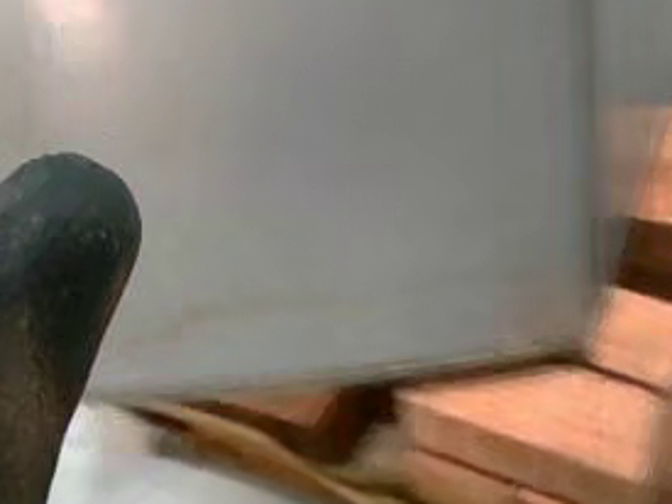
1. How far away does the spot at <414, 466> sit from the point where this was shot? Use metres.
It's 0.910m away.
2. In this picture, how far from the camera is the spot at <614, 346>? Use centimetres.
It's roughly 86.3cm from the lens.
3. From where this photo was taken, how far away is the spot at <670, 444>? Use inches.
I'd say 33.2in.
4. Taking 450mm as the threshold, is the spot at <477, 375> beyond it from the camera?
Yes
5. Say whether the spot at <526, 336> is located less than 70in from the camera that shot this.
Yes
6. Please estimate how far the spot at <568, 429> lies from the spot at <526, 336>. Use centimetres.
It comes to 8.5cm.
